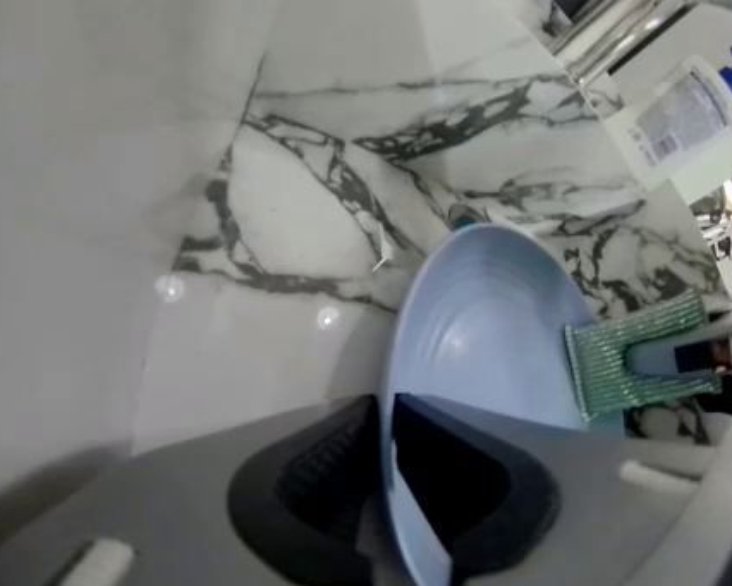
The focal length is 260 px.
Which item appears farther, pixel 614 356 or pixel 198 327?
pixel 614 356

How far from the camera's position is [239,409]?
0.091 meters

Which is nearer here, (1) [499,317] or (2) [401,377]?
(2) [401,377]

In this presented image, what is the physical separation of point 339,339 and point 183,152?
0.128 metres

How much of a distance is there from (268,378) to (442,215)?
0.167 meters

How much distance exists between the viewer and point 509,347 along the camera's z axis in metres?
0.164

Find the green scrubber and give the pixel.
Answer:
[622,365]

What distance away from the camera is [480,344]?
0.499 ft

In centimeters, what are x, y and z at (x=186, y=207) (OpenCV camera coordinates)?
(-8.6, -3.9, 10.5)

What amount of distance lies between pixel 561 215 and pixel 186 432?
1.136ft

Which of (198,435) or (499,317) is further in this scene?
(499,317)

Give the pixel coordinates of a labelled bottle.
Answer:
(681, 109)

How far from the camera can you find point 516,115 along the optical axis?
141mm

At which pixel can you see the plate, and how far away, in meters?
(485, 334), 0.156 meters

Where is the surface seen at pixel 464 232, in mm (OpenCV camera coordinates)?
(58, -35, 143)

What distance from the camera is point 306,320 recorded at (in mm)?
116

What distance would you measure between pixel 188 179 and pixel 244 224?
39 mm

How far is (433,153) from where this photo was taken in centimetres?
18.1

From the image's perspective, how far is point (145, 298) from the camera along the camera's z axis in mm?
86

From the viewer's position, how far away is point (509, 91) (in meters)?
0.125
